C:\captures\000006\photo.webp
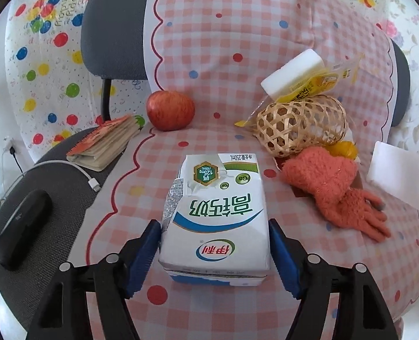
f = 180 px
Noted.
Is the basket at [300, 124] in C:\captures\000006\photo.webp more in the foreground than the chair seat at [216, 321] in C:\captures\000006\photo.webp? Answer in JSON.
{"answer": false}
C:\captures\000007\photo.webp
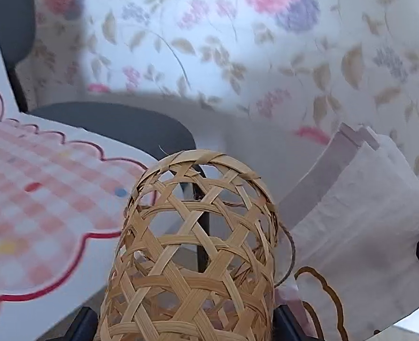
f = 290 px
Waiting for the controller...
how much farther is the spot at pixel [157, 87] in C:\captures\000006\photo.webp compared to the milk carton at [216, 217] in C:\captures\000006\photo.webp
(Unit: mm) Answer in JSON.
{"answer_mm": 182}
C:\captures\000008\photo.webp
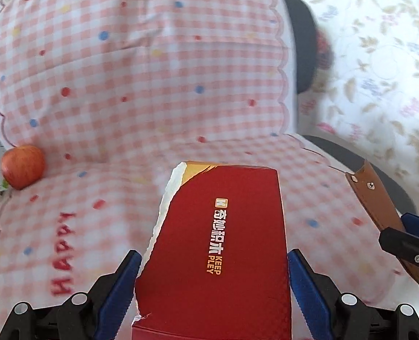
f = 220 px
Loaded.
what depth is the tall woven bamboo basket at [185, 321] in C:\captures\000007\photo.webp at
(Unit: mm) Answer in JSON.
{"answer_mm": 77}
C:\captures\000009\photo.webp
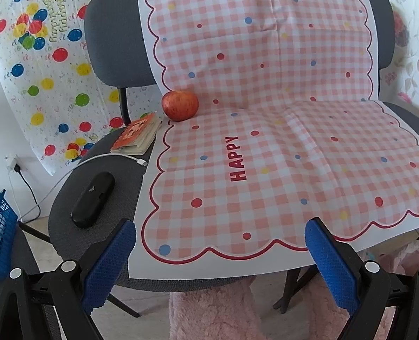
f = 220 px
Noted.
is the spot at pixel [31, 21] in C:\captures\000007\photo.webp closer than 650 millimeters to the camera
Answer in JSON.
{"answer": true}
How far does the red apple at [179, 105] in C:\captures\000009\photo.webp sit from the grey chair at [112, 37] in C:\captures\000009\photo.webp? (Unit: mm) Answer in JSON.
{"answer_mm": 232}
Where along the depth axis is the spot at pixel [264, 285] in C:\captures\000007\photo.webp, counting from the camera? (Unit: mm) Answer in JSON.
{"answer_mm": 100}
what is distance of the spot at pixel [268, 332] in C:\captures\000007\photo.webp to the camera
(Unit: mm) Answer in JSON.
{"answer_mm": 92}
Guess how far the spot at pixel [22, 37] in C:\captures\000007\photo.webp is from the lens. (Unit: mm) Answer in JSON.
{"answer_mm": 400}
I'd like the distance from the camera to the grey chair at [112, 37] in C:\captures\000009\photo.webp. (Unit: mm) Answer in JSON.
{"answer_mm": 385}
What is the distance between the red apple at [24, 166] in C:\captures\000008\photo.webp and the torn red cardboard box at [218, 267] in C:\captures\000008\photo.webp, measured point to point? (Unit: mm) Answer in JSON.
{"answer_mm": 330}
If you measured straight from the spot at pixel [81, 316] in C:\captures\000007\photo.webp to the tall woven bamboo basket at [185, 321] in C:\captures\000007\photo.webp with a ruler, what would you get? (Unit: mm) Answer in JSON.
{"answer_mm": 39}
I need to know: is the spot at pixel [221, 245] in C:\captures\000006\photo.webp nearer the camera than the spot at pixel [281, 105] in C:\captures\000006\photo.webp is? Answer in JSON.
{"answer": true}
